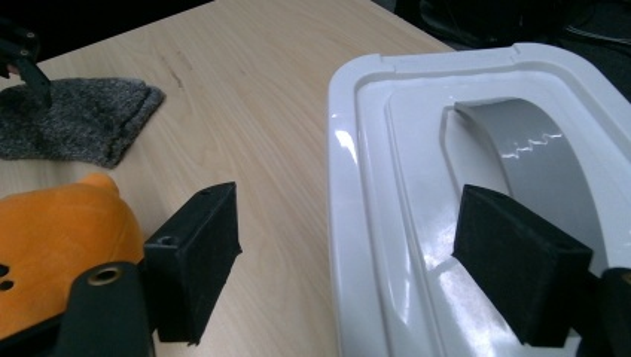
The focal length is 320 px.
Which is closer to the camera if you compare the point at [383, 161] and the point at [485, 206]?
The point at [485, 206].
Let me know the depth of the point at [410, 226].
About 16.1 centimetres.
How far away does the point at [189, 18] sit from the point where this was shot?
About 54.6 centimetres.
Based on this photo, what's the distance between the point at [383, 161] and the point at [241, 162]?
About 20.7 centimetres.
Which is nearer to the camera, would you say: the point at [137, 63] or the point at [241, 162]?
The point at [241, 162].
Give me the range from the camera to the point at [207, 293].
About 7.6 centimetres.
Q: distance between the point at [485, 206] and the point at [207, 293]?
About 7.4 centimetres.
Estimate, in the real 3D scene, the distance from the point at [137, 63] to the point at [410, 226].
About 48.4 centimetres.
